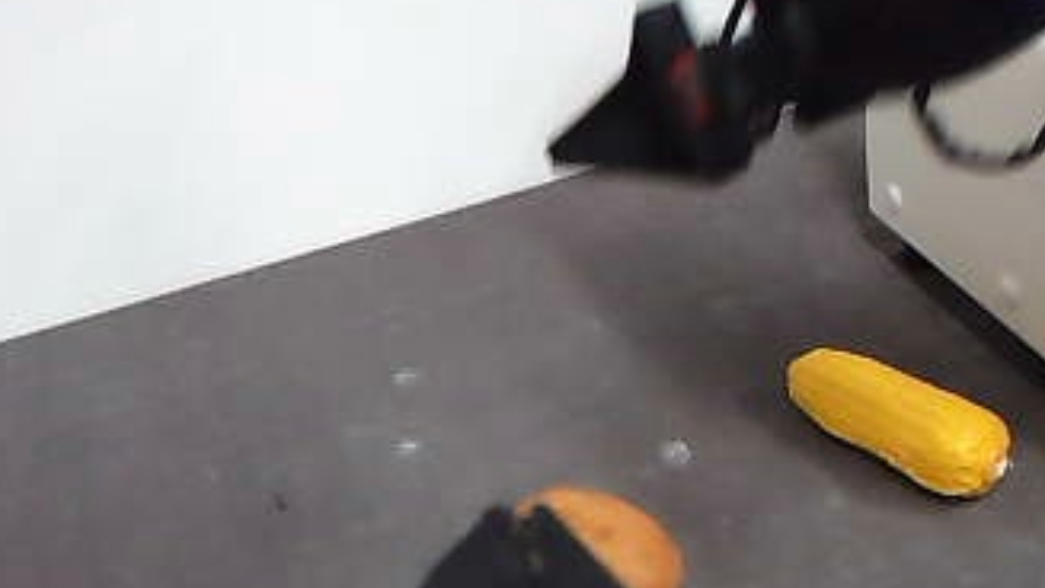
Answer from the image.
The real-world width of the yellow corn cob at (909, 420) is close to 4.2 cm.
